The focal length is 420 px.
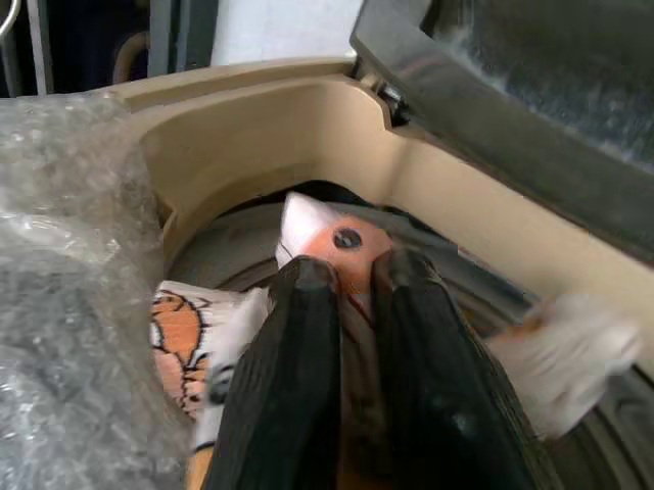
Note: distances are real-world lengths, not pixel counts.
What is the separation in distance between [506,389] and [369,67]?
375 mm

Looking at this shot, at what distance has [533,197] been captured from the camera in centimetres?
33.6

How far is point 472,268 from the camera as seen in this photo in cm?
38.3

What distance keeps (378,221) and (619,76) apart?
0.710ft

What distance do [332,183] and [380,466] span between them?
386 mm

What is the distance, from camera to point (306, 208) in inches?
4.76

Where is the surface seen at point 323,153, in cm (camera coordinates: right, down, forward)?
(-0.4, -8.8, 41.7)

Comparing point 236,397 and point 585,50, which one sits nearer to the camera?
point 236,397

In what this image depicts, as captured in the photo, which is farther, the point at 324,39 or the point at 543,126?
the point at 324,39

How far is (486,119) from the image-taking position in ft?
1.109

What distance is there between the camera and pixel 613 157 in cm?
29.8

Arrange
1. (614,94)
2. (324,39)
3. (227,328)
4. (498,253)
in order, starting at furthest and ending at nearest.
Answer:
(324,39) > (498,253) > (614,94) > (227,328)

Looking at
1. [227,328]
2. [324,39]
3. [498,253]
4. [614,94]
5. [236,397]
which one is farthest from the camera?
[324,39]

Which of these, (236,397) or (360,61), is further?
(360,61)

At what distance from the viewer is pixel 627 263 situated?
0.309m

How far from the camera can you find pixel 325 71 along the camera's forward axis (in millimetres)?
385

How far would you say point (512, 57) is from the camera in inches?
12.65

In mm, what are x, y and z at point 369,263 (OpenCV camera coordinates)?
(10, 5, 94)

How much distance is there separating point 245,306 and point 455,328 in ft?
0.160

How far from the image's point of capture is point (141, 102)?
0.236 metres

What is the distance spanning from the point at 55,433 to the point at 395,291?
89mm

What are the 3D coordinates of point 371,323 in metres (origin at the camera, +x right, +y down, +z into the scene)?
(0.009, 0.017, 0.084)

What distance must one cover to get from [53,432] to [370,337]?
0.264 ft
